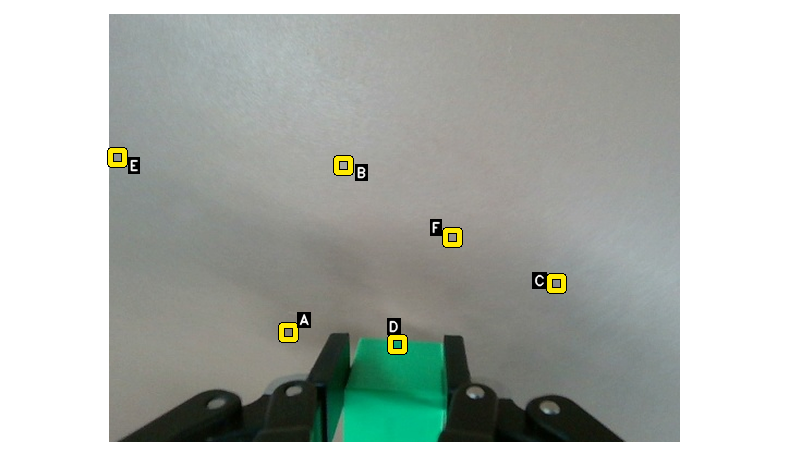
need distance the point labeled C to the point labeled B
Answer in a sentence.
The distance from the point labeled C to the point labeled B is 0.127 m.
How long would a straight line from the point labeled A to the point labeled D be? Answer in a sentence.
Between the point labeled A and the point labeled D, the distance is 0.077 m.
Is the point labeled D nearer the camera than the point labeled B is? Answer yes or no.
Yes
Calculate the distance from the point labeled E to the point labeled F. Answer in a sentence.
The vector from the point labeled E to the point labeled F has a length of 0.174 m.
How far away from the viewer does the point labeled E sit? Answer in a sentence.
In this image, the depth of the point labeled E is roughly 0.220 m.
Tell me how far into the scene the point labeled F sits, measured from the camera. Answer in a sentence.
The image puts the point labeled F at a depth of 0.219 m.
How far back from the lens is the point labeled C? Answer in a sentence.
The range from the camera to the point labeled C is 0.220 m.
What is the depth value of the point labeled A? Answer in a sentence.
From the lens, the point labeled A is about 0.228 m away.
